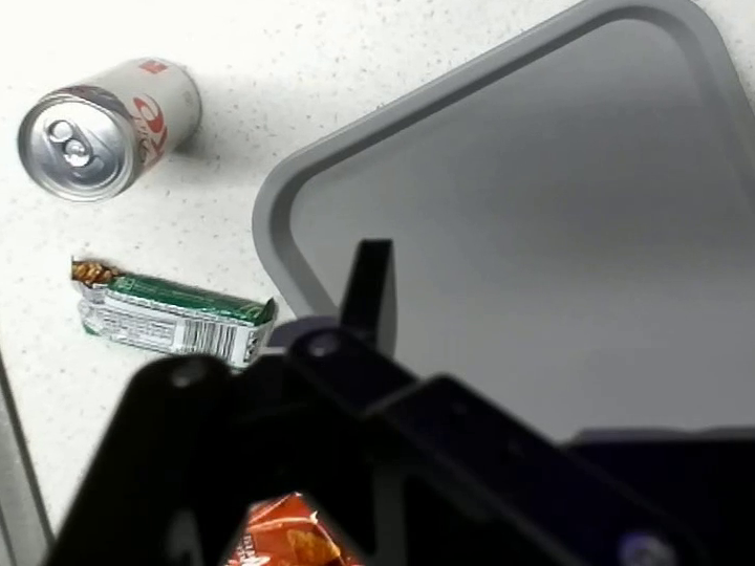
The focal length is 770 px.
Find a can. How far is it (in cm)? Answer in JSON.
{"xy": [102, 127], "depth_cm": 36.0}
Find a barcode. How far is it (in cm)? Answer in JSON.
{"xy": [210, 336], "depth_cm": 48.5}
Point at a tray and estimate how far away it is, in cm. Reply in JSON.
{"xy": [563, 179], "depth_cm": 47.6}
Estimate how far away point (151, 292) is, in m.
0.482
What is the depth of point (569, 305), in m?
0.502
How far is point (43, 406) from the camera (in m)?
0.525
